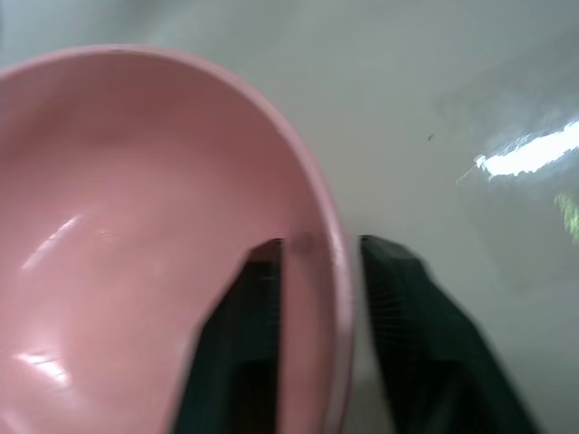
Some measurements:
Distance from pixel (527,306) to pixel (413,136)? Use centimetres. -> Around 6.0 centimetres.
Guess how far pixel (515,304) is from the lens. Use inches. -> Around 3.7 inches.
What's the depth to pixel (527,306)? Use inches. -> Around 3.7 inches.
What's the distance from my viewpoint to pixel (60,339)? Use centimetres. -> Around 13.2 centimetres.
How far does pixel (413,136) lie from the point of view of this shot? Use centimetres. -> Around 11.8 centimetres.
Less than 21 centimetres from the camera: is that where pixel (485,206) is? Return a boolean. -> True
